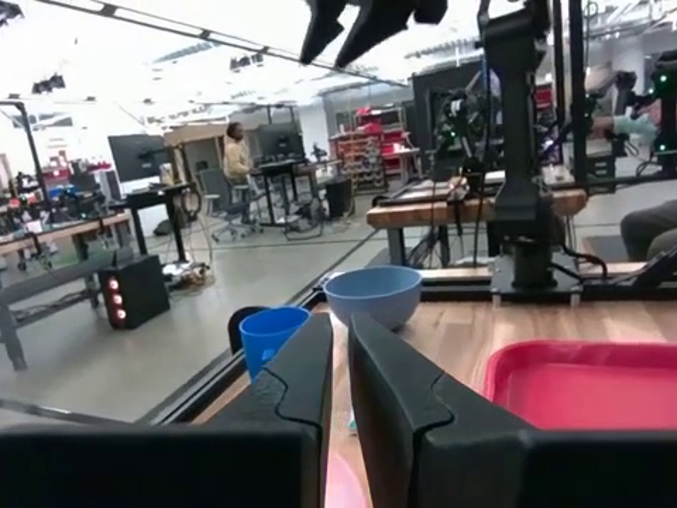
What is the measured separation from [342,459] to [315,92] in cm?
555.3

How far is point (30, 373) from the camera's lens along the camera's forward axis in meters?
2.91

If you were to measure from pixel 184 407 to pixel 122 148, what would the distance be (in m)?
3.48

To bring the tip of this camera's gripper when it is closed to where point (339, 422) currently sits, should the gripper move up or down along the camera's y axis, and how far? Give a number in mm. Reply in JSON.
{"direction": "down", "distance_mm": 158}

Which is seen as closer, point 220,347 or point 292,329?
point 292,329

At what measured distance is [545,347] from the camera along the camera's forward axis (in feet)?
1.78

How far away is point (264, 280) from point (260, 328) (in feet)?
11.84

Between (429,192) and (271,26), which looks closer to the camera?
(429,192)

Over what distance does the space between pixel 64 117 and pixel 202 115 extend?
153.9 cm

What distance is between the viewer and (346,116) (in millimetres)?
5364

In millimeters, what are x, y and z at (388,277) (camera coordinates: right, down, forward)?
(81, 39, 770)

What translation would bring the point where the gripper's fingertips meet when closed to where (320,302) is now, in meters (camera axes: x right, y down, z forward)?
(-0.036, 0.072, 0.749)

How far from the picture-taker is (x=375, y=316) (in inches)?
26.14

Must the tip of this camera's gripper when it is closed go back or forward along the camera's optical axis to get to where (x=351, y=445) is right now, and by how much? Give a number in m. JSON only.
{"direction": "forward", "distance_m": 0.332}

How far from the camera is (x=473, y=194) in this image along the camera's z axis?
66.83 inches

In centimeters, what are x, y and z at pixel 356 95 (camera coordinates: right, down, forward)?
(19.7, -187.6, 544.7)

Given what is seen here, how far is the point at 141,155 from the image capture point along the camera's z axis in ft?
11.66

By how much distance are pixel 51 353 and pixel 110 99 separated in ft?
10.65

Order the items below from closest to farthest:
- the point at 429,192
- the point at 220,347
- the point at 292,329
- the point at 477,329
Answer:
the point at 292,329 → the point at 477,329 → the point at 429,192 → the point at 220,347

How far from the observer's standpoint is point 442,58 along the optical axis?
5.17m

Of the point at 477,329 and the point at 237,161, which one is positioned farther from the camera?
the point at 237,161

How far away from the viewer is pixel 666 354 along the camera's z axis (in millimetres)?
499

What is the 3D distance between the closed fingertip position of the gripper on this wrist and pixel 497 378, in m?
0.45

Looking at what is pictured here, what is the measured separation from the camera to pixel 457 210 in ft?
5.45

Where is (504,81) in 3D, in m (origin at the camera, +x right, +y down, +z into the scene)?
(0.236, -0.248, 0.675)

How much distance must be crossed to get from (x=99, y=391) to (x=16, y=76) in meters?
3.91

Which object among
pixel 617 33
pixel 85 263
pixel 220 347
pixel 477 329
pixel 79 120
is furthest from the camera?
pixel 79 120
